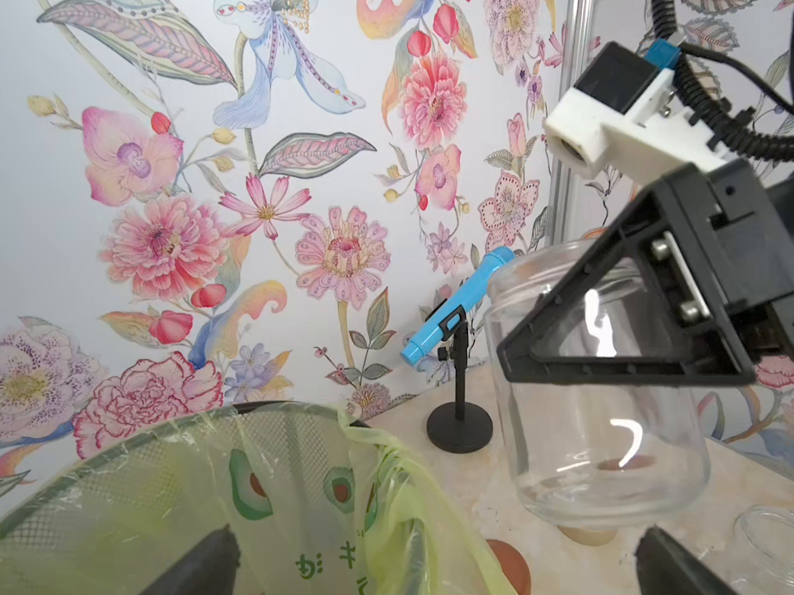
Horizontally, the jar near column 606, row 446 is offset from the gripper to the right.
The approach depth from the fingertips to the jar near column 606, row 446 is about 52 millimetres.
